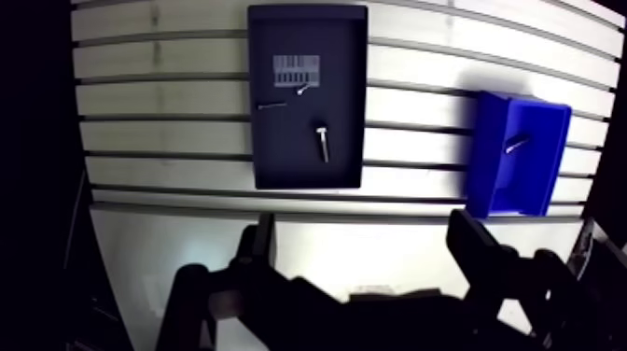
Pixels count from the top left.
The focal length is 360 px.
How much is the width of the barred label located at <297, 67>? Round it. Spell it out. four centimetres
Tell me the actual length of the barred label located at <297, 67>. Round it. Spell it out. five centimetres
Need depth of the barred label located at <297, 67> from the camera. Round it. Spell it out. thirty-nine centimetres
